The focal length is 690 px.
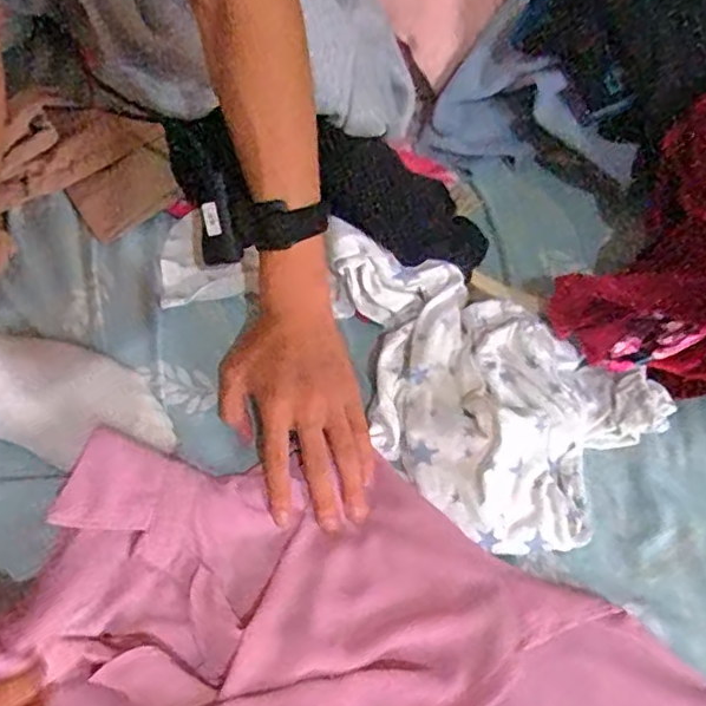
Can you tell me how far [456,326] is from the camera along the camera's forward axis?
59.6cm

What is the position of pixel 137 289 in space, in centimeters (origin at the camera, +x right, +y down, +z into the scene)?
(-19.1, -5.6, 60.3)

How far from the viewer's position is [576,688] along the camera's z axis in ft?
1.516

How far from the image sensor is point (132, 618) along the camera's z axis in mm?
461

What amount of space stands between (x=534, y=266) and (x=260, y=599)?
41.4 cm

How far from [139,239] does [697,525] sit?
0.541 metres

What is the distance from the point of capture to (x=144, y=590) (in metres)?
0.470

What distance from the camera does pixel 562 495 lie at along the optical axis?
52.8 cm

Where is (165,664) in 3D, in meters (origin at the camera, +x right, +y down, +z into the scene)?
(-0.121, 0.201, 0.435)

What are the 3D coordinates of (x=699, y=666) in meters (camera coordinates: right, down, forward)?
(0.244, 0.221, 0.487)

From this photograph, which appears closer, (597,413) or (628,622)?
(628,622)

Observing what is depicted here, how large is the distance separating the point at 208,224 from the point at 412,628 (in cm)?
32.9

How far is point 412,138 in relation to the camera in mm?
756

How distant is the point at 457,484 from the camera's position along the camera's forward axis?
513 mm

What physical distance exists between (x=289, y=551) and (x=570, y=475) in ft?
0.750

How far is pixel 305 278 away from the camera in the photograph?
52.6 cm

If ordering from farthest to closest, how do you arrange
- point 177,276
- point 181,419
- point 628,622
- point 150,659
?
point 177,276
point 181,419
point 628,622
point 150,659

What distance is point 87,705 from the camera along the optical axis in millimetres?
422

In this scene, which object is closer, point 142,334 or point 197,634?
point 197,634

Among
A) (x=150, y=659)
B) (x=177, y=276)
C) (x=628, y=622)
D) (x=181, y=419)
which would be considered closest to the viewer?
(x=150, y=659)

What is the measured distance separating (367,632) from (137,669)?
15.2 cm

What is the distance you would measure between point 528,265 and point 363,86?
235 millimetres
